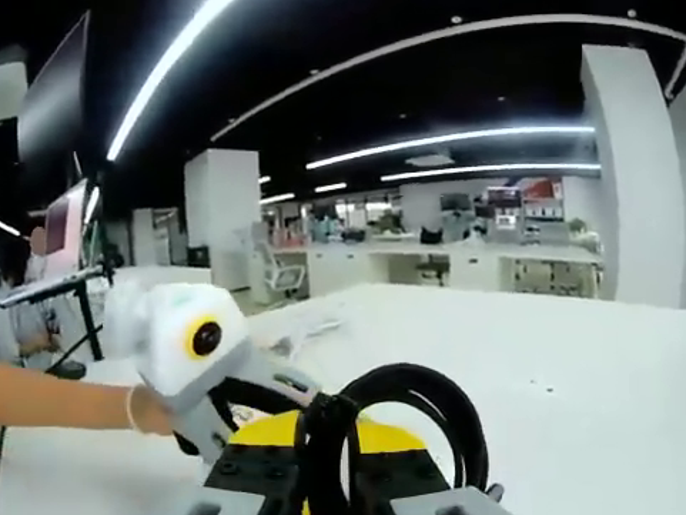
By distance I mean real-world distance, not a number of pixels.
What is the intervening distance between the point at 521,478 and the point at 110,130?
4742 millimetres

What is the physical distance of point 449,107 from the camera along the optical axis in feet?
12.154

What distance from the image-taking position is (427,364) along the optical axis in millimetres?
438

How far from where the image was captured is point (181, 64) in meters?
2.356

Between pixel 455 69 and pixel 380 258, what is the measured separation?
238.1 centimetres

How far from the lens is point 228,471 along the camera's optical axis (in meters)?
0.066

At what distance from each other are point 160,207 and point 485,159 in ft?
18.681

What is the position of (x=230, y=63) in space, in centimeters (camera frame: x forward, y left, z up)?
(256.1, 114.7, 210.0)

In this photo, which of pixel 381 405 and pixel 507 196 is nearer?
pixel 381 405

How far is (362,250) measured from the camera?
9.503 feet

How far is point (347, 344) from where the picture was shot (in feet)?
1.806

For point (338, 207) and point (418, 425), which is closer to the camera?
point (418, 425)

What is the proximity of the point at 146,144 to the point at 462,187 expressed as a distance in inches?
208.32

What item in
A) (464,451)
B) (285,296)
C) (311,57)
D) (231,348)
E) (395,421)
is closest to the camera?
(464,451)

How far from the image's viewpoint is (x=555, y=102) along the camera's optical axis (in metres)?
2.818

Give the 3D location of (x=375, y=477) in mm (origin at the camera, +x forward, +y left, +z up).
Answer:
(68, -10, -61)

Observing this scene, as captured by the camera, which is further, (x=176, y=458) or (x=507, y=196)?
(x=507, y=196)

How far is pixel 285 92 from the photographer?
3200 millimetres

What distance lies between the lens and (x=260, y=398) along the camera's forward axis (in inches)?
7.73

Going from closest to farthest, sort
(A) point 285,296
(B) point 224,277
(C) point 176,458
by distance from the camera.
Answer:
1. (C) point 176,458
2. (A) point 285,296
3. (B) point 224,277

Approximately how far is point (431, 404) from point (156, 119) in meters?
4.583

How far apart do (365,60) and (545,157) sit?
3350 mm

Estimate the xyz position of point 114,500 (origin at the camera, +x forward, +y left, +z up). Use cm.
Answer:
(14.7, 21.3, -22.1)
